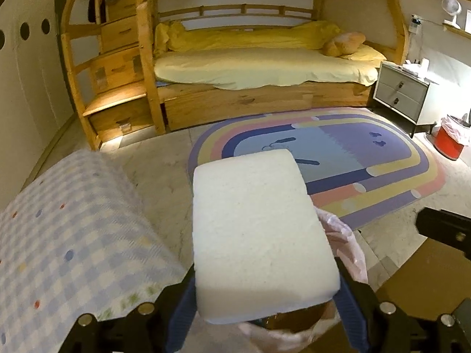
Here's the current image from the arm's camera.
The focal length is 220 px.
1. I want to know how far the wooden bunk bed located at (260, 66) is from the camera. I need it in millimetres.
1071
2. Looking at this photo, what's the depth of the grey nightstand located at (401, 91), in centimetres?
119.0
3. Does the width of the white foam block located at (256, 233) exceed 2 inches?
yes
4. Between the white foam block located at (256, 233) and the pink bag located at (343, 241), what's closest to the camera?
white foam block
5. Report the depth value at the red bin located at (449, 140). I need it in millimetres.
1109
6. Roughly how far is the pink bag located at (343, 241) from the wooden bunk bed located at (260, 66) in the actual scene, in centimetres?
111.7
